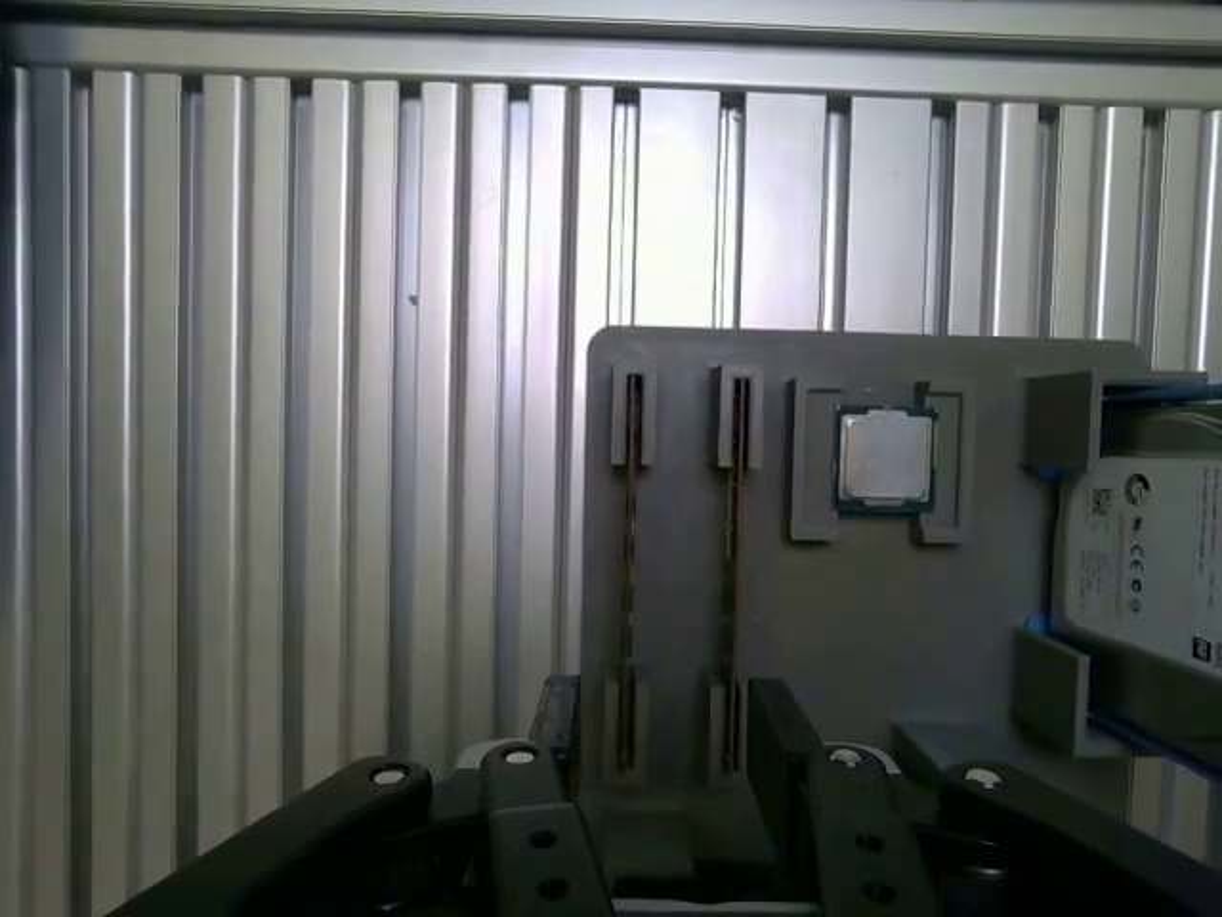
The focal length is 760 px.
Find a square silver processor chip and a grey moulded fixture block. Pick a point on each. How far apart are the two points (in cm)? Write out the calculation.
Square silver processor chip: at (884, 463), depth: about 26.3 cm
Grey moulded fixture block: at (816, 400), depth: about 26.7 cm
Offset in the image plane: about 3.2 cm
Depth offset = 26.7 - 26.3 = 0.4 cm
Distance = sqrt(offset in the image plane^2 + depth offset^2) = sqrt(3.2^2 + 0.4^2) = 3.2 cm
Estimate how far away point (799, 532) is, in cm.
26.8
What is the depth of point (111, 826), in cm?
28.1
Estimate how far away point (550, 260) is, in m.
0.277
